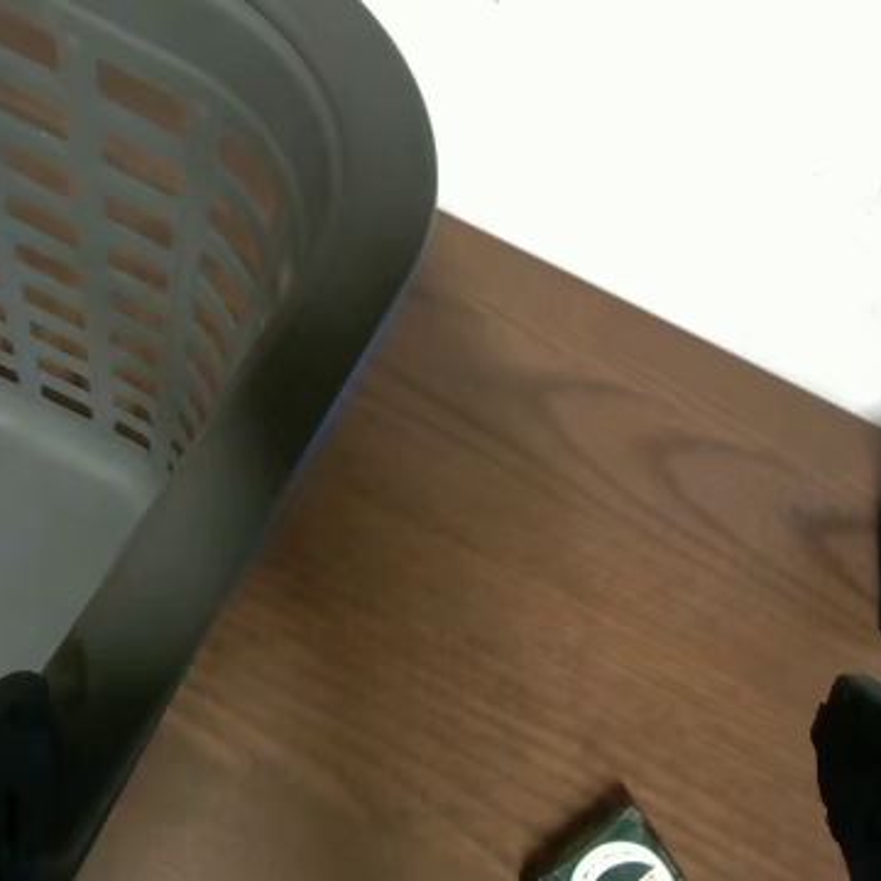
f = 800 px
horizontal and vertical end effector correction for the grey basket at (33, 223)	Left by 5 inches, up by 1 inch.
camera depth of the grey basket	10 inches.
